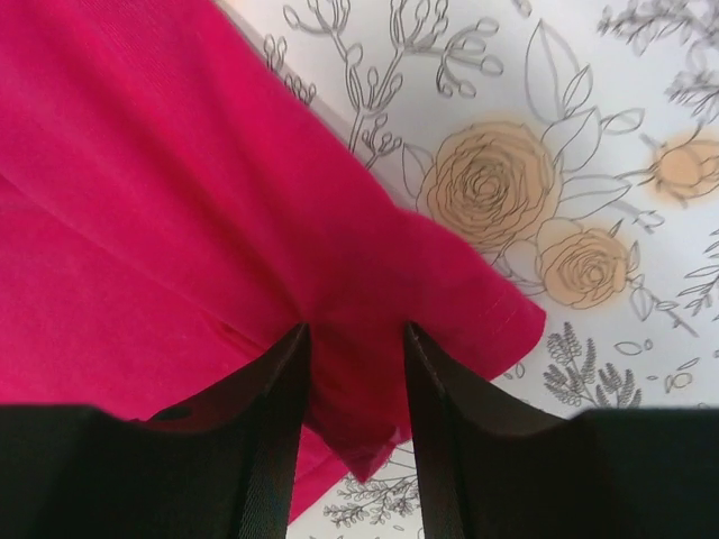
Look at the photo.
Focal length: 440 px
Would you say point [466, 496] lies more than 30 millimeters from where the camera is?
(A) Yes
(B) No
(A) Yes

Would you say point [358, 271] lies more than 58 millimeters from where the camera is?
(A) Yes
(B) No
(A) Yes

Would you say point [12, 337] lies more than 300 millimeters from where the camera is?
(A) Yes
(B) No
(B) No

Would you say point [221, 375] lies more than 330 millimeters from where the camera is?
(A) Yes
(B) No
(B) No

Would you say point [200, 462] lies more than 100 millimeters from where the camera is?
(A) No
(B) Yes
(A) No

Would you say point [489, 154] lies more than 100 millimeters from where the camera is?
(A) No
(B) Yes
(B) Yes

